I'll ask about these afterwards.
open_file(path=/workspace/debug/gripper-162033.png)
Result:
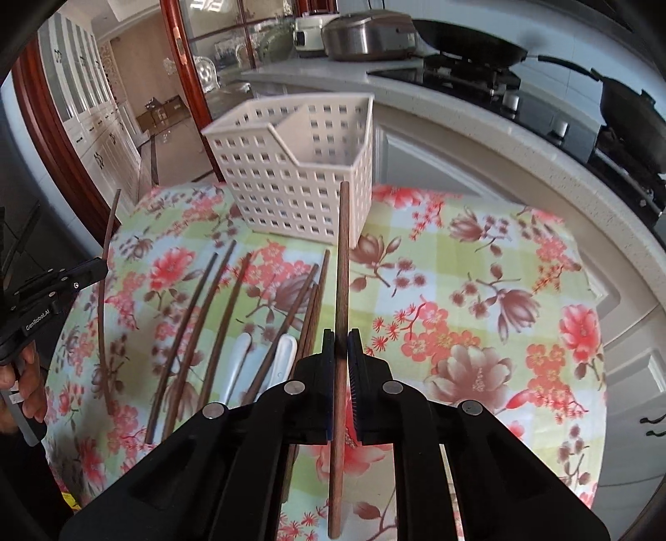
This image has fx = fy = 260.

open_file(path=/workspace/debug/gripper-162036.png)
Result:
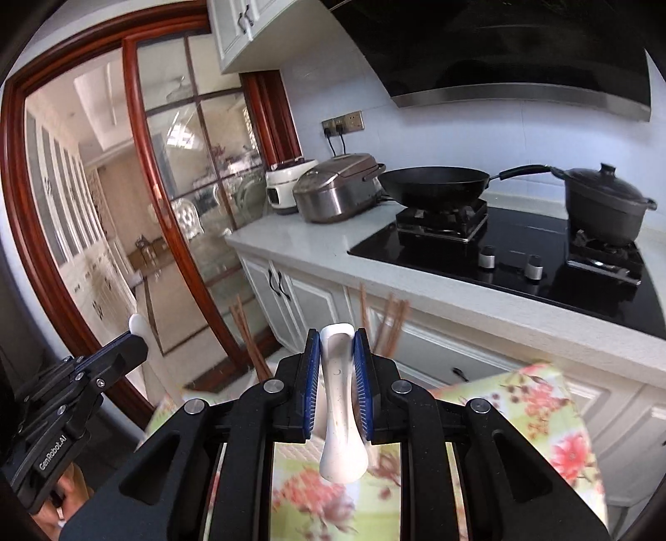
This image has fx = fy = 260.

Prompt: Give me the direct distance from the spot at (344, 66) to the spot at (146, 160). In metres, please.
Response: 0.994 meters

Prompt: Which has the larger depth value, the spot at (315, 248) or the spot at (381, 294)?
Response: The spot at (315, 248)

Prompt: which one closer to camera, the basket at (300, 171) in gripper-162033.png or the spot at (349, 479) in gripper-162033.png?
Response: The spot at (349, 479) in gripper-162033.png

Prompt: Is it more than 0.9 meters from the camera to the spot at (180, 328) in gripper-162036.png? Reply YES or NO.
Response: YES

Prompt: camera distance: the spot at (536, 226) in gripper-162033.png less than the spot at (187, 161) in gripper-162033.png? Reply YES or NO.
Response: YES

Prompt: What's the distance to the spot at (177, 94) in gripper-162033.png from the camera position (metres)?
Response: 3.660 meters

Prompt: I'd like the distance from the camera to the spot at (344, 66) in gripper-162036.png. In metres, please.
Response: 0.855 meters

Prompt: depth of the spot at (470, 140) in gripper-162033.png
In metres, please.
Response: 0.341 meters

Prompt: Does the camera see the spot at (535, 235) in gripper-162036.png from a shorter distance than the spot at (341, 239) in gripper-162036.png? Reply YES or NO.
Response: YES

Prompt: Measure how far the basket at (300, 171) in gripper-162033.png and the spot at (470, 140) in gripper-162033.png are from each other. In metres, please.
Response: 0.316 meters

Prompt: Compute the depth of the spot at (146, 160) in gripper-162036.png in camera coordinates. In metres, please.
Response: 0.862 meters

